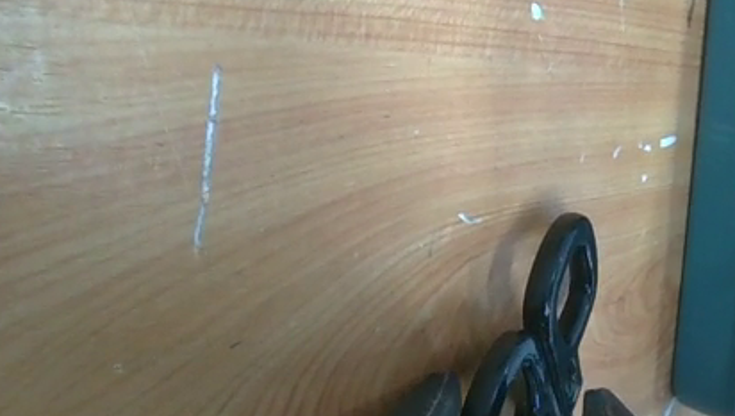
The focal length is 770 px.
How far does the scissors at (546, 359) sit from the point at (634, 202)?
55 millimeters.
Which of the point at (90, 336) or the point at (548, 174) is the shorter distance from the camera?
The point at (90, 336).
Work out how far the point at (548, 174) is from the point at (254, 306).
72 millimeters.
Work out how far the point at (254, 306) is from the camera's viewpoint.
114 millimeters.
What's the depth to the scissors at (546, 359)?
155 millimeters.
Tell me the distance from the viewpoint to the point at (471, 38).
133 millimeters.
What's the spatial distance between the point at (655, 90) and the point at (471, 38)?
71 millimeters.
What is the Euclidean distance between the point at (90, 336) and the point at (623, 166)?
127 millimeters.
